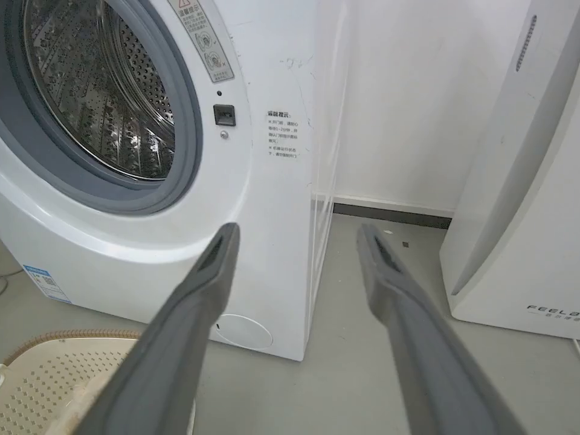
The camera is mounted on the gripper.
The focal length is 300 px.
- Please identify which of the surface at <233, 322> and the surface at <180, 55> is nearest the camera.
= surface at <180, 55>
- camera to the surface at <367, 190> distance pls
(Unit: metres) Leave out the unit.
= 0.897
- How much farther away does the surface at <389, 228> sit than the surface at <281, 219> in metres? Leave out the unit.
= 0.550
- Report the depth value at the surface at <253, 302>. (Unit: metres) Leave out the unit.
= 0.480
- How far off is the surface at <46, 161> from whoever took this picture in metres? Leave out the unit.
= 0.450
